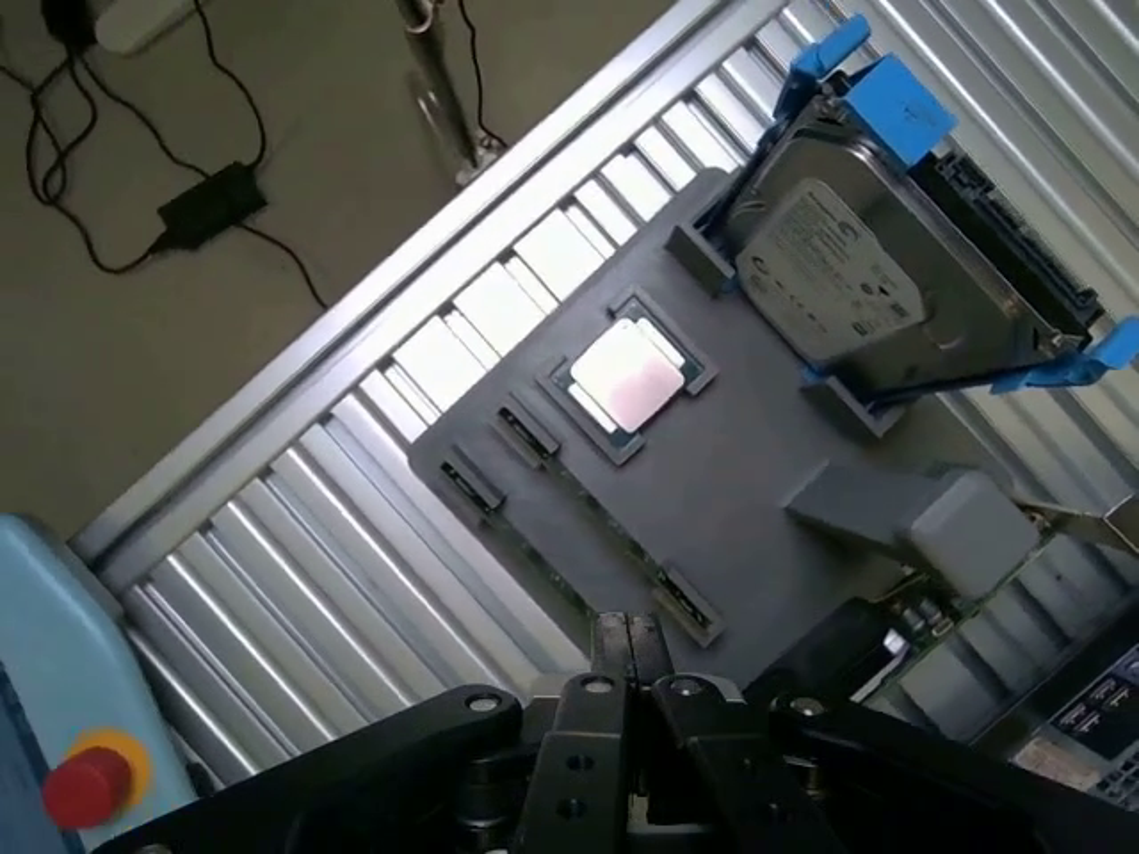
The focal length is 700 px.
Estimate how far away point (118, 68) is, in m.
1.183
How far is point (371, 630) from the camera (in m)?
0.346
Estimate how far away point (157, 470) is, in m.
0.344
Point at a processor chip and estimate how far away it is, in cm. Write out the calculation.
Position in the image: (627, 372)
Opposite edges: (594, 342), (660, 408)
Span in the image = sqrt((660 - 594)**2 + (408 - 342)**2) = 93 px
Physical span ~ 4.2 cm
Distance = focal length * physical span / span in the image = 700 * 4.2 / 93 = 31.6 cm
